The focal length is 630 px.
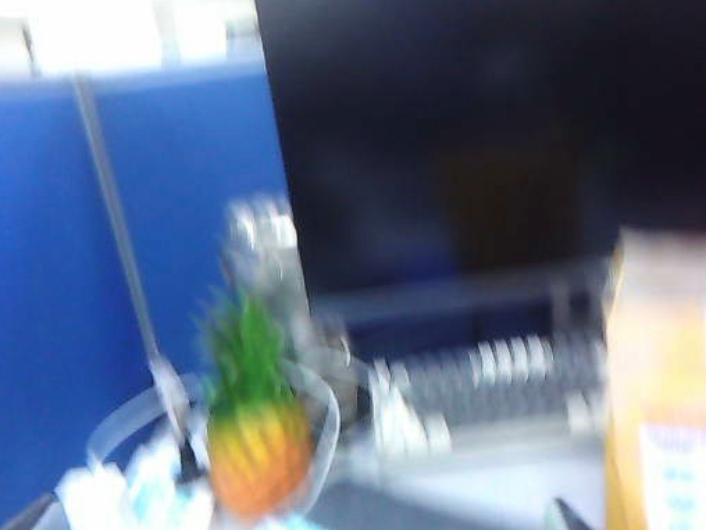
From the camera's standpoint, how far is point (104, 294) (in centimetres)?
68.1

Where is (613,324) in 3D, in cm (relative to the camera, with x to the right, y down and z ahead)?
(13.4, 3.1, 32.3)

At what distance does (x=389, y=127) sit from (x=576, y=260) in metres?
0.229

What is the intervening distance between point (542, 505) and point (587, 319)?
25.7 centimetres

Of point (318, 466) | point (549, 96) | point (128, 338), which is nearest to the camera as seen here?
point (549, 96)

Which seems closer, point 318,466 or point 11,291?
point 11,291

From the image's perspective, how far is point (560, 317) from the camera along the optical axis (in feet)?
2.466

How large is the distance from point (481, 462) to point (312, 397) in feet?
0.602

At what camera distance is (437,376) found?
724 millimetres

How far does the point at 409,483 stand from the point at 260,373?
0.622 feet

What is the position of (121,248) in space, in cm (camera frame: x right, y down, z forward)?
(-26.7, -1.9, 73.4)

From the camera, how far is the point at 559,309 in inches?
29.45

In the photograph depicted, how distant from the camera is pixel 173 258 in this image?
76.1cm

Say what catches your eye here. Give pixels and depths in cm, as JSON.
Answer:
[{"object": "bag", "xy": [703, 406], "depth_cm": 32.1}, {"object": "toy pineapple", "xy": [253, 426], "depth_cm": 57.2}]

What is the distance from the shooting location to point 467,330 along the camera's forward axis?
31.49 inches

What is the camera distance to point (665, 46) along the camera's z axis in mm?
556

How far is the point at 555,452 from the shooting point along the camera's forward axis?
25.02 inches

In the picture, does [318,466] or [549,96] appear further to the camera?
[318,466]
